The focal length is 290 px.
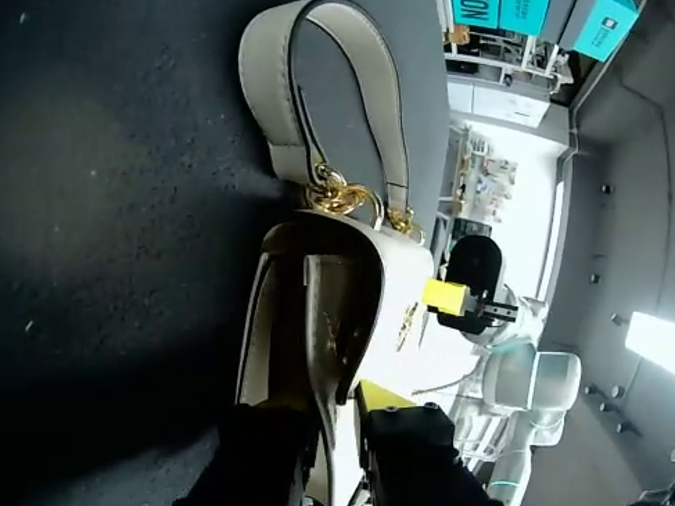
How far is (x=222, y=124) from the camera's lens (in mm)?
69

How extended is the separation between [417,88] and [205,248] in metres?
0.30

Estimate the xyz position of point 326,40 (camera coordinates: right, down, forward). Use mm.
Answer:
(-4, -88, 98)

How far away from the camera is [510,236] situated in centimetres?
463.7

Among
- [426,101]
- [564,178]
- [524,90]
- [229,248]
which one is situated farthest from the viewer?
[564,178]

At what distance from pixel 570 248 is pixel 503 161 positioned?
1974 mm

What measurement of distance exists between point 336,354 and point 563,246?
216.91 inches

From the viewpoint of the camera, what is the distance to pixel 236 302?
0.09 m

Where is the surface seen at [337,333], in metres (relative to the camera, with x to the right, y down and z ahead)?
(0.000, 0.028, 0.101)

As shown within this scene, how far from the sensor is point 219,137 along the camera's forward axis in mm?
70

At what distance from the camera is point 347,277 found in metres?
0.10

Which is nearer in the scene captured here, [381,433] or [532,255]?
[381,433]

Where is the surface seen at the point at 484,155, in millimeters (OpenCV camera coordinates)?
(2645, -1803, 4653)

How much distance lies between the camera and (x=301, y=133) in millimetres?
79

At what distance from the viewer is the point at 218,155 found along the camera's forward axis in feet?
0.23

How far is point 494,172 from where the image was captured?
4.66 meters

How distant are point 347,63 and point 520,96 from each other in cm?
431.1

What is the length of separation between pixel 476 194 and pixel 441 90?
4.94 meters

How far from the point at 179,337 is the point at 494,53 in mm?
4130

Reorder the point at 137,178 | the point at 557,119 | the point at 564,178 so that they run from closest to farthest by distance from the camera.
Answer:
1. the point at 137,178
2. the point at 557,119
3. the point at 564,178

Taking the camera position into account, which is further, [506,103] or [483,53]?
[506,103]

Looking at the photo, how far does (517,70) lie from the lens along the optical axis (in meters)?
2.59

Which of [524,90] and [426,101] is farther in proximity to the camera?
[524,90]
